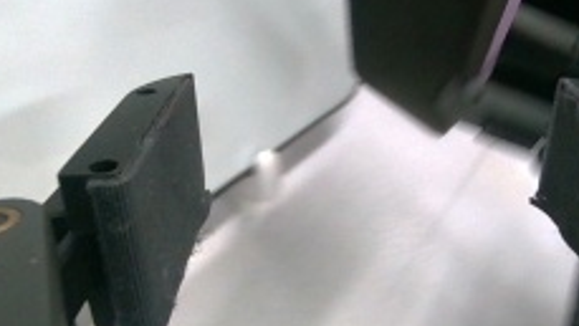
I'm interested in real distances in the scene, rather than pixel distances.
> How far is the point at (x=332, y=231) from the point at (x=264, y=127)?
7.4 cm
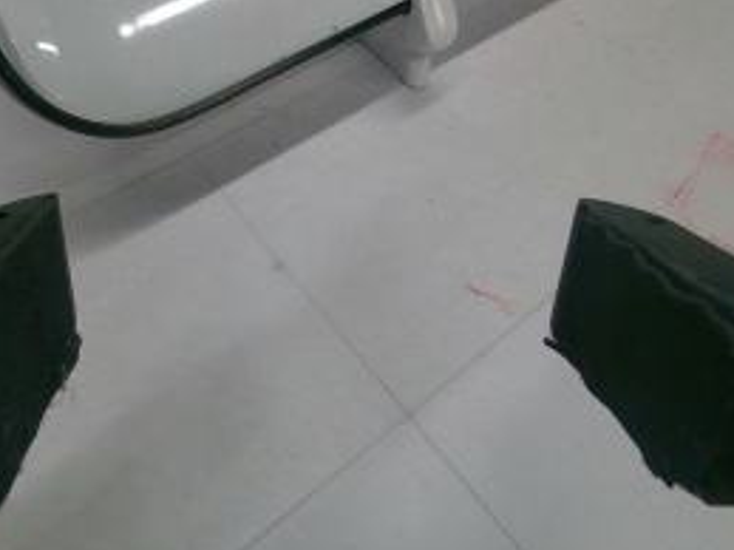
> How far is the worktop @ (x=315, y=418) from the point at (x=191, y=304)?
4.2 cm
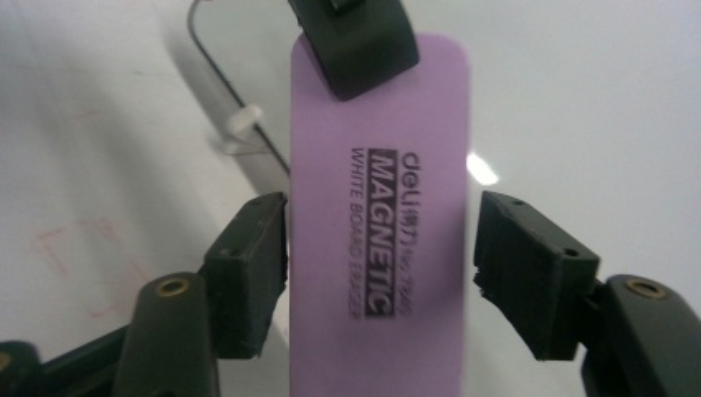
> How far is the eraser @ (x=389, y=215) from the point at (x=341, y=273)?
1.9 cm
